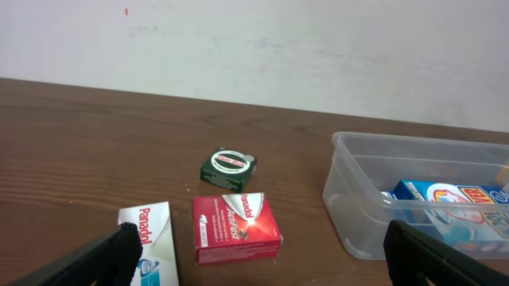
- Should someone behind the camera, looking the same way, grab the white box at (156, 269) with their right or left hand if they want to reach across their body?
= right
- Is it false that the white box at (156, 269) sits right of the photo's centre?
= yes
